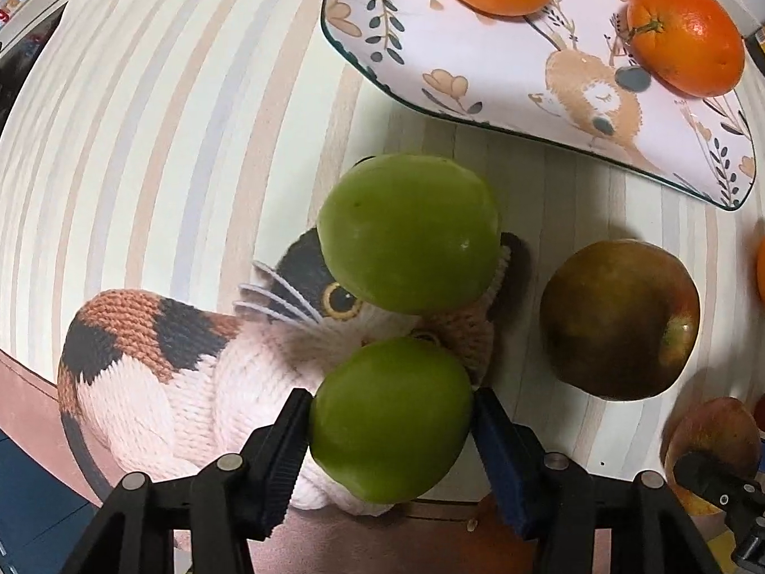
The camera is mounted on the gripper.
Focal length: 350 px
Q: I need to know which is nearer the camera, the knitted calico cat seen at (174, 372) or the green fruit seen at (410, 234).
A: the green fruit
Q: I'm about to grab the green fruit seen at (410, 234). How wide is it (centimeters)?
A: about 5.7 centimeters
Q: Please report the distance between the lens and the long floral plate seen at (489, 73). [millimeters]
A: about 133 millimeters
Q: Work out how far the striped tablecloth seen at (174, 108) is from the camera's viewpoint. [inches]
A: about 5.6 inches
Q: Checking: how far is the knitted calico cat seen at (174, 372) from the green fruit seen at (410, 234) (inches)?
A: about 5.3 inches
